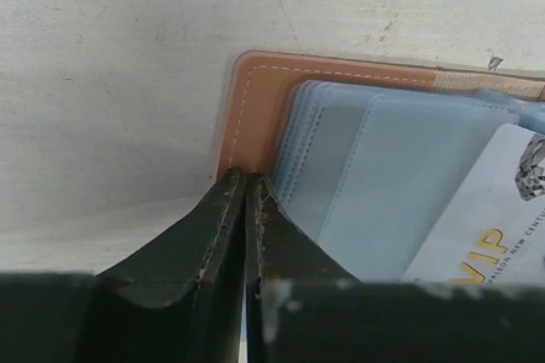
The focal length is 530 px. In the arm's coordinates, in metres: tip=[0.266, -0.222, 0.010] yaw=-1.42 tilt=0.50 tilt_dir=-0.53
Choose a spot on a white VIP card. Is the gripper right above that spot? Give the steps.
White VIP card: pixel (540, 195)
Where the gripper would land: (241, 172)
Offset right in the image ≈ 0.095 m
Offset up in the image ≈ -0.016 m
Image right, in the arm's axes = (cos(yaw), sin(yaw)) = (cos(-1.42), sin(-1.42)) = (0.150, -0.989)
Image up, in the arm's axes = (-sin(yaw), cos(yaw)) = (0.989, 0.150)
Move = offset right · image right + offset up · image up = 0.095 · (0.150, -0.989) + (-0.016) · (0.989, 0.150) = (-0.002, -0.096) m
New position = tip + move = (0.266, -0.222) + (-0.002, -0.096) = (0.264, -0.318) m
Length of the move = √((-0.002)² + (-0.096)²) = 0.096 m
Lined up (within 0.02 m)? 0.096 ≥ 0.02, so no
